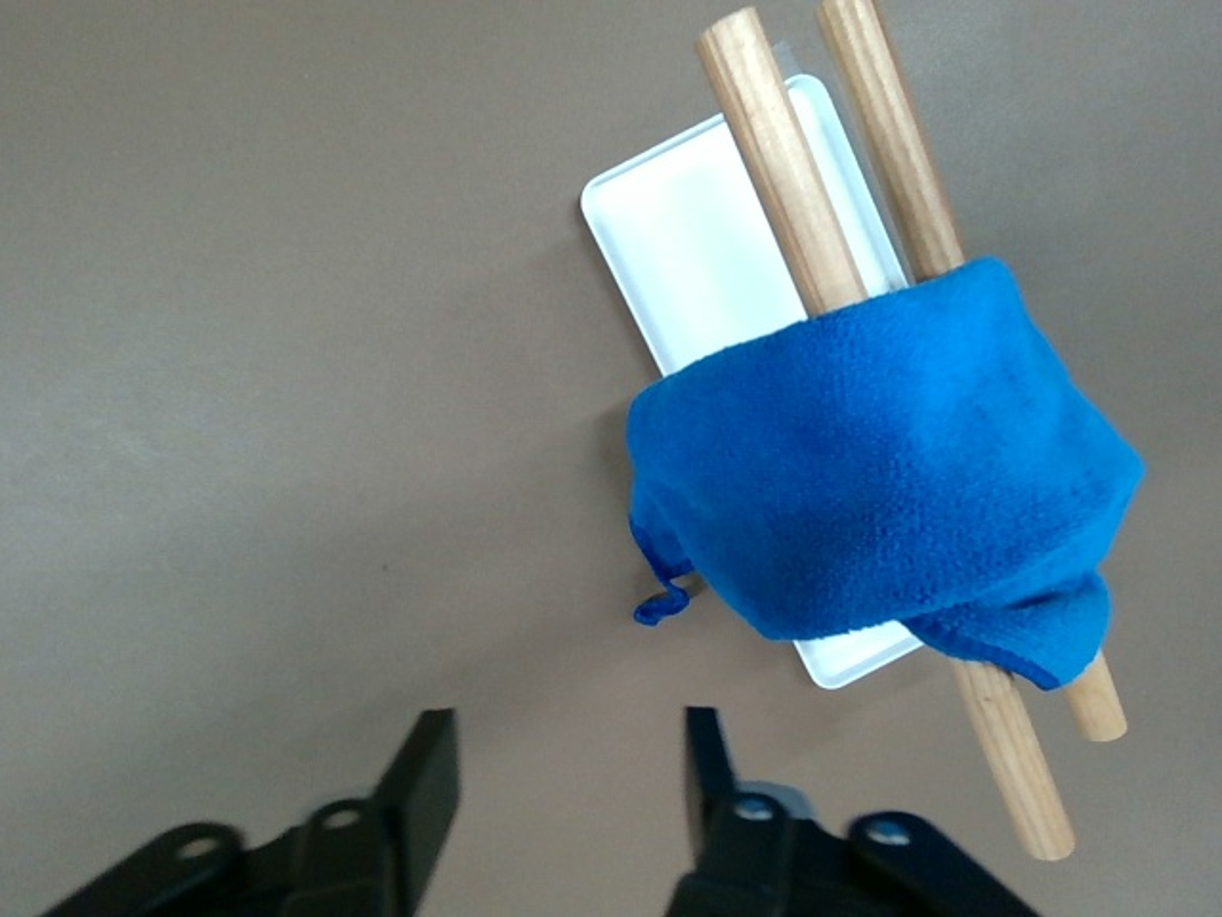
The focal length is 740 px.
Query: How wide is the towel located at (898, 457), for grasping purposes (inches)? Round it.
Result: 3 inches
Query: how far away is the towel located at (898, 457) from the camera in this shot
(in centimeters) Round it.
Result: 17 centimeters
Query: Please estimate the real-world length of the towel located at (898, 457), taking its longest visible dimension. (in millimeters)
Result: 149 millimeters
